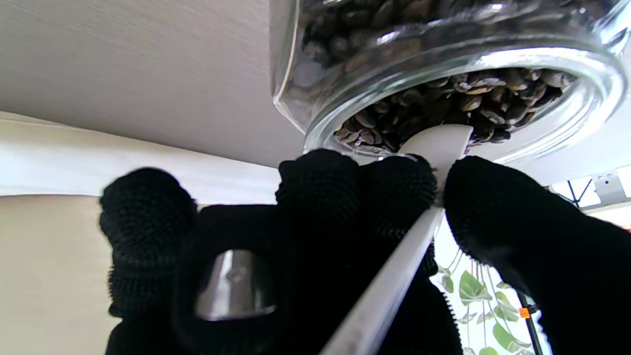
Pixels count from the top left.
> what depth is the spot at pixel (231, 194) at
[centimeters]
39.9
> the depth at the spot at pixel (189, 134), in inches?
13.5
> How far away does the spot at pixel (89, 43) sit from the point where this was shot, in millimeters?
224
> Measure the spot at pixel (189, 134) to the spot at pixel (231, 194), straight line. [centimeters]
9.3
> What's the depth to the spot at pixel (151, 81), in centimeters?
26.6
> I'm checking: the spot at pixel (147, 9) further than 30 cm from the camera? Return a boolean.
False
